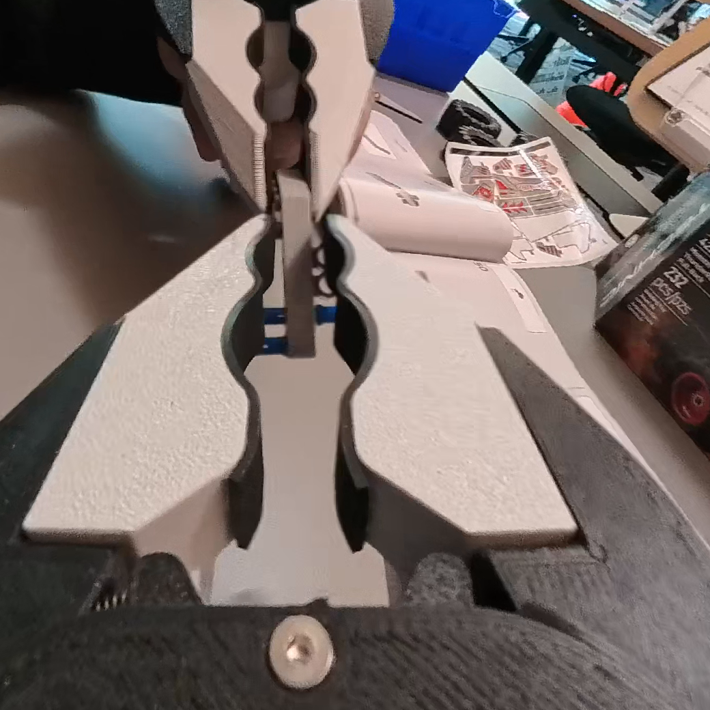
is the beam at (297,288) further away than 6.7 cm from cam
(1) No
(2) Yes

(2)

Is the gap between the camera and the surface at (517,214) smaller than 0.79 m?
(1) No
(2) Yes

(2)

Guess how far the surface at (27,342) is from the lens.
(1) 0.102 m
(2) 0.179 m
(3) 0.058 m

(2)

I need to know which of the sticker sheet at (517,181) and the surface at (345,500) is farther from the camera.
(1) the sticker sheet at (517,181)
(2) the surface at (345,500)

(1)

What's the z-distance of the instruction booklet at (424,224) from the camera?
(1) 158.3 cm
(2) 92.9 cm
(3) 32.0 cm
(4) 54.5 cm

(3)

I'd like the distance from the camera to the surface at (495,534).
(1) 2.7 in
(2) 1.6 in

(1)

